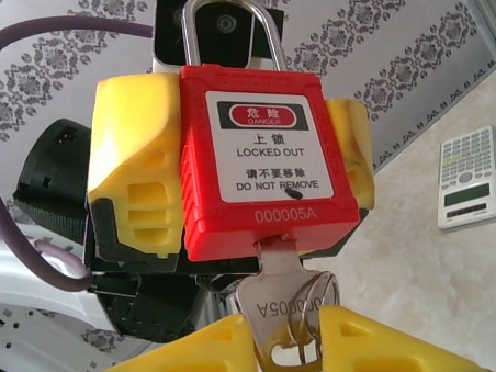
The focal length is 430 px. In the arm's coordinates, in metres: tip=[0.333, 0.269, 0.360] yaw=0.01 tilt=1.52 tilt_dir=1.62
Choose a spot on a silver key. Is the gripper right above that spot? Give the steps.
Silver key: pixel (285, 314)
Going straight down, the gripper lands at: (286, 333)
Gap right in the picture: about 0.002 m
Gap up in the picture: about 0.002 m
Picture right, in the arm's axes = (cos(yaw), sin(yaw)) = (cos(0.01), sin(0.01)) = (1.000, 0.010)
Picture up, in the arm's axes = (-sin(yaw), cos(yaw)) = (-0.010, 1.000)
Move = gap right * picture right + gap up * picture up = 0.002 * (1.000, 0.010) + 0.002 * (-0.010, 1.000) = (0.002, 0.002) m
New position = tip + move = (0.333, 0.269) + (0.002, 0.002) = (0.335, 0.271) m
Length of the move = sqrt(0.002^2 + 0.002^2) = 0.003 m
Lined up (within 0.02 m)? 0.003 < 0.02, so yes
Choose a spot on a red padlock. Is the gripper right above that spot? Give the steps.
Red padlock: pixel (252, 157)
Going straight down, the gripper lands at: (286, 333)
Gap right in the picture: about 0.013 m (measured in the arm's xy plane; from this camera angle, the point appears left of the landing spot)
Gap up in the picture: about 0.025 m
Picture right, in the arm's axes = (cos(yaw), sin(yaw)) = (cos(0.01), sin(0.01)) = (1.000, 0.010)
Picture up, in the arm's axes = (-sin(yaw), cos(yaw)) = (-0.010, 1.000)
Move = gap right * picture right + gap up * picture up = 0.013 * (1.000, 0.010) + 0.025 * (-0.010, 1.000) = (0.013, 0.025) m
New position = tip + move = (0.333, 0.269) + (0.013, 0.025) = (0.346, 0.294) m
Length of the move = sqrt(0.013^2 + 0.025^2) = 0.028 m
Lined up (within 0.02 m)? 0.028 >= 0.02, so no
